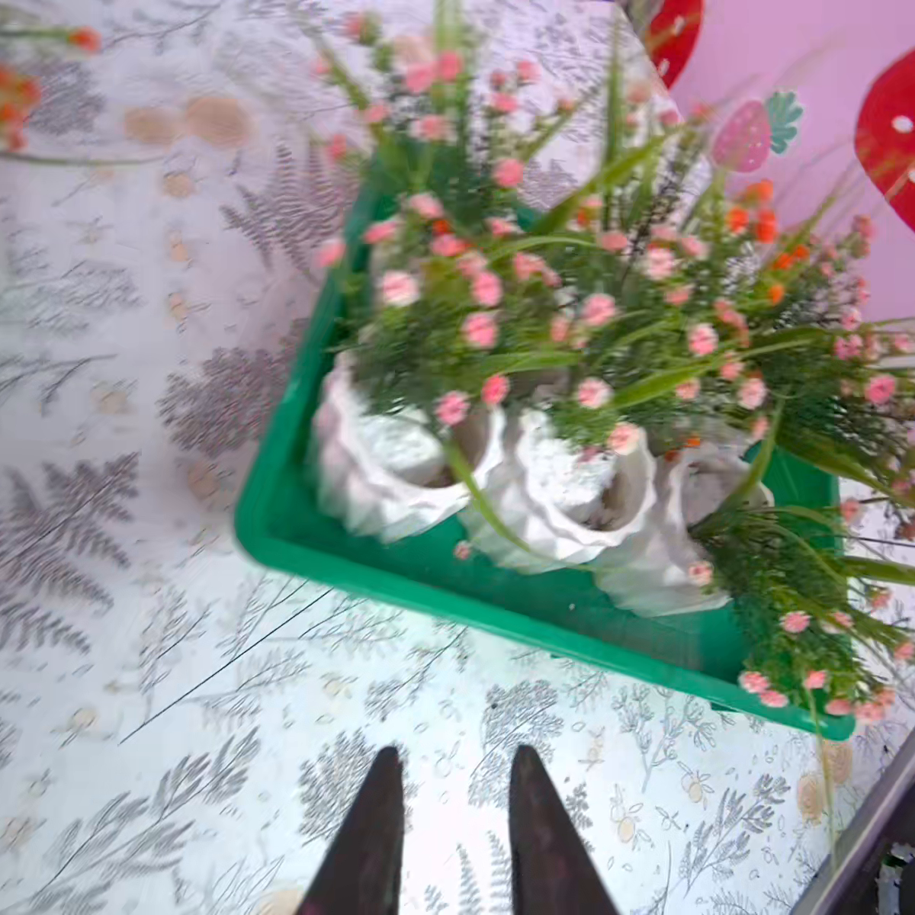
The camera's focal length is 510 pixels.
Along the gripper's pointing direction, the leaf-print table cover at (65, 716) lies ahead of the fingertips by 8.9 cm.
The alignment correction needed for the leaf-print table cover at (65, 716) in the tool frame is 17.1 cm to the left and 9.9 cm down.
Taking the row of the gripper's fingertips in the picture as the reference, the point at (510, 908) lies below it.
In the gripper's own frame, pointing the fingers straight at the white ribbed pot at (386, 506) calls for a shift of 3.6 cm to the left and 3.0 cm down.
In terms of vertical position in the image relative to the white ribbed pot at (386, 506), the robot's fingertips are further down.
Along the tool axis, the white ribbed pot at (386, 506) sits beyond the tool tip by 13.7 cm.
